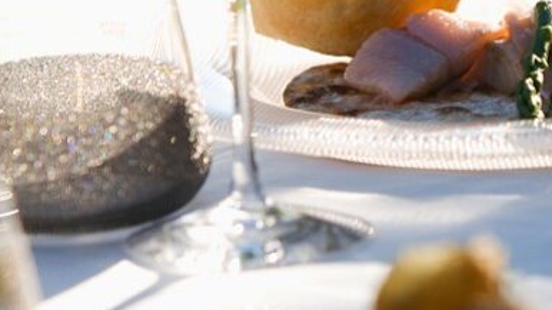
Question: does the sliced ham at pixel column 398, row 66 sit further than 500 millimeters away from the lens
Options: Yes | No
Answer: Yes

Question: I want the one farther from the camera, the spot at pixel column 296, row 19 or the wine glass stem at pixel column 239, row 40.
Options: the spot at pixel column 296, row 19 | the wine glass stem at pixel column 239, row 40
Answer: the spot at pixel column 296, row 19

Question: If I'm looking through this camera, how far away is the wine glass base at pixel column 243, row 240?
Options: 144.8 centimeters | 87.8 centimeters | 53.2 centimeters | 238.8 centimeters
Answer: 87.8 centimeters

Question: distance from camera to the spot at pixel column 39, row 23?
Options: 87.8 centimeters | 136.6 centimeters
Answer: 87.8 centimeters

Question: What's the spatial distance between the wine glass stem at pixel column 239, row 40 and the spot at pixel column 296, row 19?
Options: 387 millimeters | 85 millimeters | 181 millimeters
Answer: 181 millimeters

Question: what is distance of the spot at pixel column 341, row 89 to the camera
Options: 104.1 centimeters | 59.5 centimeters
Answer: 104.1 centimeters

